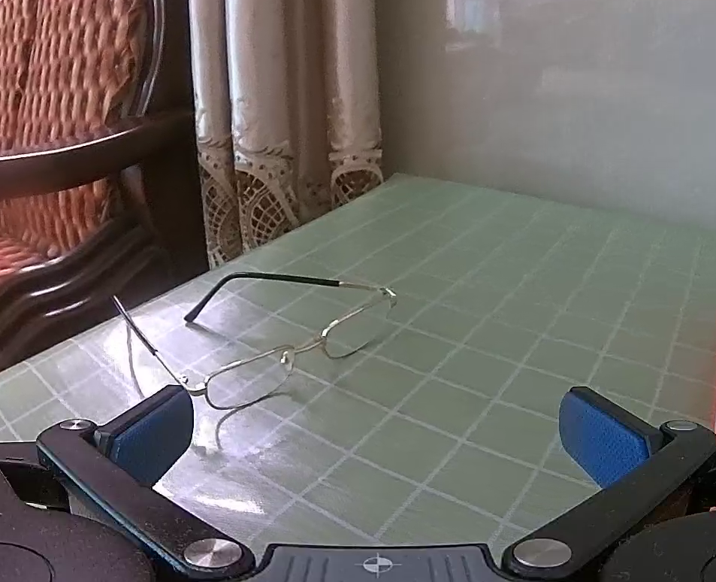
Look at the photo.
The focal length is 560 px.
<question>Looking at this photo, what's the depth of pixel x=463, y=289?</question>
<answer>37.0 cm</answer>
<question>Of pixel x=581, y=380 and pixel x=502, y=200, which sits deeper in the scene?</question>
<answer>Pixel x=502, y=200</answer>
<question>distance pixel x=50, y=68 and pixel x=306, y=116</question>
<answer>56.3 cm</answer>
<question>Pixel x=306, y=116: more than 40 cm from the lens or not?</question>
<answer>Yep</answer>
